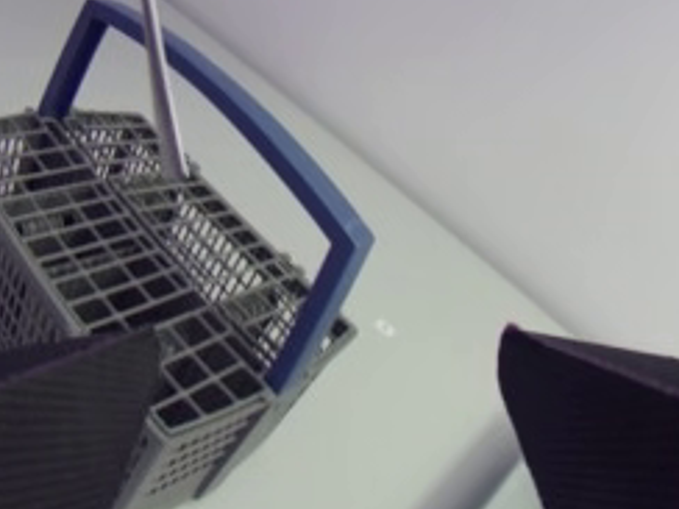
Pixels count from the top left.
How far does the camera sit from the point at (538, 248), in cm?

Approximately 77.3cm.

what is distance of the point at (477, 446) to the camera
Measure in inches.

Approximately 20.3in.

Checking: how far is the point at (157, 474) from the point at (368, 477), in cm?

Approximately 20.6cm.

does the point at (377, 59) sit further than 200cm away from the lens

No.

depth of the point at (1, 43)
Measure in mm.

Approximately 614mm.

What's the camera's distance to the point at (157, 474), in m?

Approximately 0.268m.

